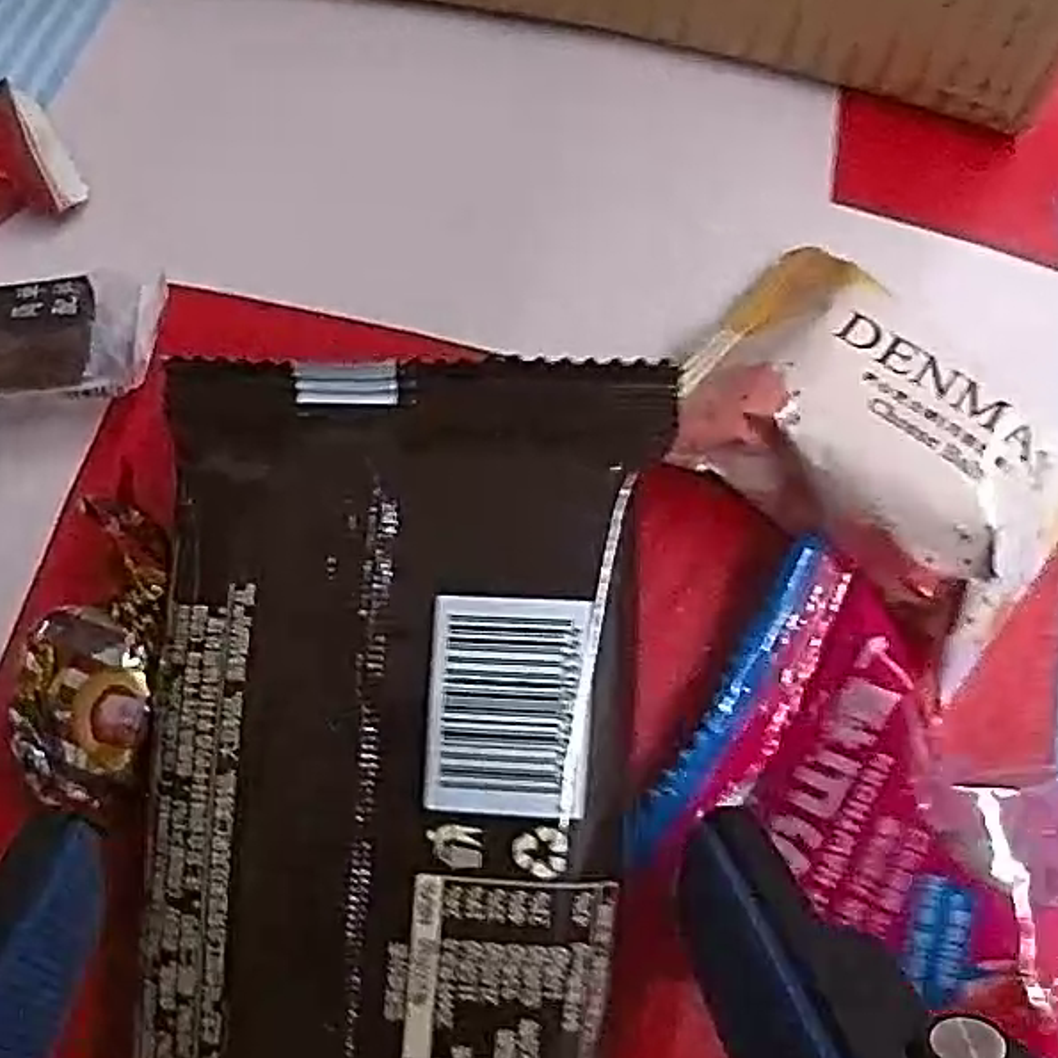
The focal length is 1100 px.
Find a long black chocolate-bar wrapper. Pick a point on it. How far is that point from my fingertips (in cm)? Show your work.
Where the fingertips would meet: pixel (399, 830), depth: about 12.9 cm
Long black chocolate-bar wrapper: pixel (392, 817), depth: about 11.3 cm
Forward = object depth - fingertip depth = 11.3 - 12.9 = -1.6 cm
Right of the fingertips: about -0.1 cm
Down from the fingertips: about -0.6 cm
Distance = sqrt(forward^2 + right^2 + down^2) = sqrt((-1.6)^2 + (-0.1)^2 + (-0.6)^2) = 1.7 cm
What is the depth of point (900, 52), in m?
0.164
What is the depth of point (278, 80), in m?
0.189
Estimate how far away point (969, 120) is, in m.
0.172
